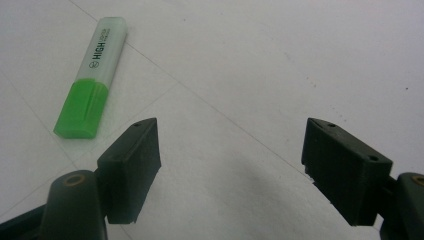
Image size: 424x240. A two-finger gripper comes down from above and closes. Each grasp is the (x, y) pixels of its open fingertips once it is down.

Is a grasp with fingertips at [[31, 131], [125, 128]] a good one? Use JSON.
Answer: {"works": false, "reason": "off_balance"}

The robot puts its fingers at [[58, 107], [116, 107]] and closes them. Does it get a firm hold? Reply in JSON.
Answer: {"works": true}

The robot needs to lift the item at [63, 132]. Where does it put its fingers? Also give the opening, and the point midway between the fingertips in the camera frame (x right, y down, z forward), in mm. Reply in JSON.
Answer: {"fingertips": [[72, 71], [128, 72]], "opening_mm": 45, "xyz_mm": [-90, -39, 175]}

